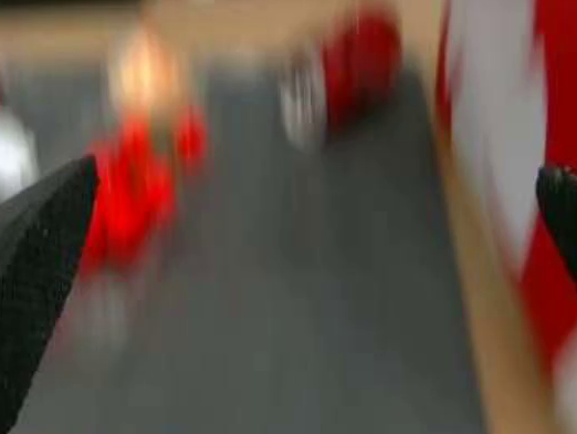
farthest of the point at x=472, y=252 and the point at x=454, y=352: point at x=472, y=252
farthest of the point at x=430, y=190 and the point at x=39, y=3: point at x=39, y=3
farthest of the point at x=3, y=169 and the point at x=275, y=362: point at x=3, y=169
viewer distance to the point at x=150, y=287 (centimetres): 32.7
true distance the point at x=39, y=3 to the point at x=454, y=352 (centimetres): 67.7
